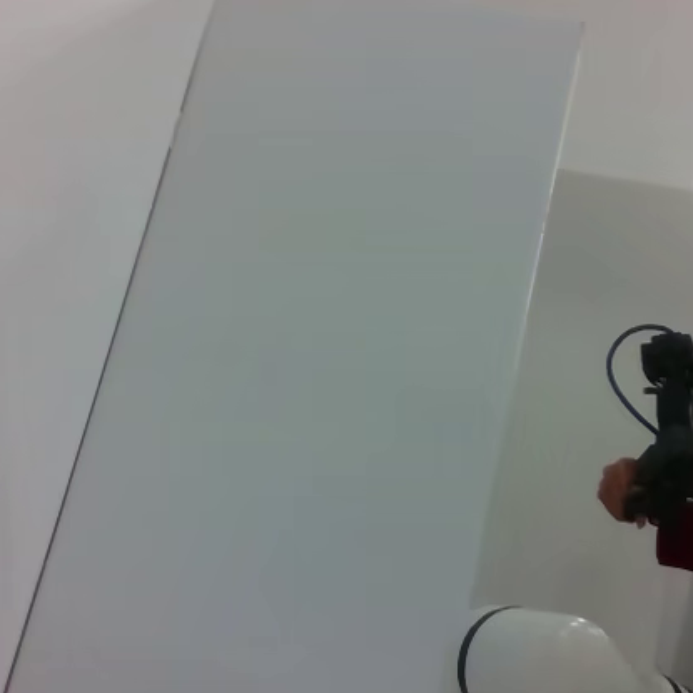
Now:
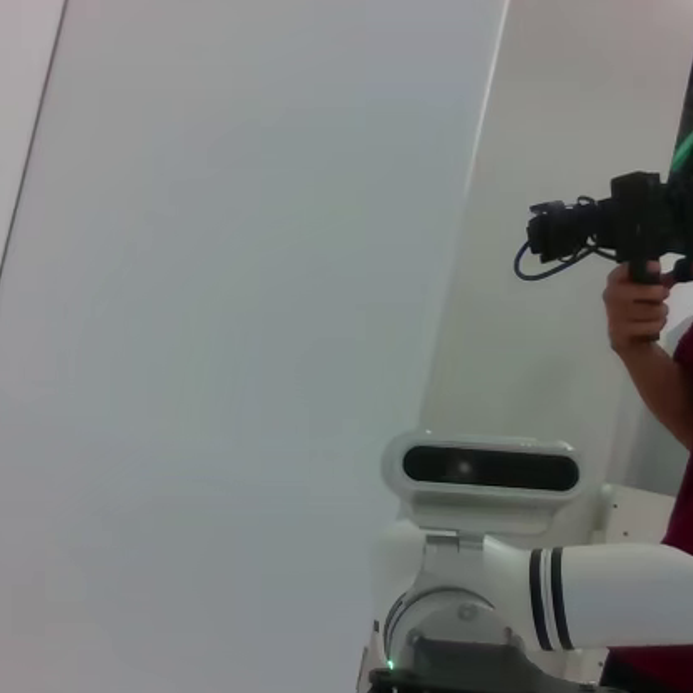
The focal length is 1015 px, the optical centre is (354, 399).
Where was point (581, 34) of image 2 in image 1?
[608, 258]
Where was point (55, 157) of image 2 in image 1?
[123, 389]
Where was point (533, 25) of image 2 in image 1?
[562, 250]
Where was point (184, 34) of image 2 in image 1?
[245, 279]
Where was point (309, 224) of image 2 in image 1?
[356, 450]
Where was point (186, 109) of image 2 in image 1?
[244, 345]
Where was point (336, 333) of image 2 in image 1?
[380, 554]
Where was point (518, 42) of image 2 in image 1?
[548, 265]
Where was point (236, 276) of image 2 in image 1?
[285, 499]
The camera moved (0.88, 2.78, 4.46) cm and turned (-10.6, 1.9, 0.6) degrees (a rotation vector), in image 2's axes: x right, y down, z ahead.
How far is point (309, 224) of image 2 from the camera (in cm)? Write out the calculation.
In image 1: (356, 450)
Lens distortion: small
Corrected for the turn = (356, 450) rotated by (10.6, -1.9, -0.6) degrees = (322, 261)
Parallax in y = 261 - 224 = 37 px
Pixels from centre = 261 - 399 = -138 px
Depth = (focal length * move down - pixels from centre * move ahead) / parallax = (1015 * 2.78 - (-138) * 4.46) / 37 = (2821.7 - (-615.48)) / 37 = 3437.18 / 37 = 92.9 cm
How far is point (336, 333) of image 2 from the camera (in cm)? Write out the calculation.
In image 1: (380, 554)
Lens distortion: small
Corrected for the turn = (380, 554) rotated by (10.6, -1.9, -0.6) degrees = (347, 365)
Parallax in y = 365 - 333 = 32 px
Pixels from centre = 365 - 399 = -34 px
Depth = (focal length * move down - pixels from centre * move ahead) / parallax = (1015 * 2.78 - (-34) * 4.46) / 32 = (2821.7 - (-151.64)) / 32 = 2973.34 / 32 = 92.9 cm
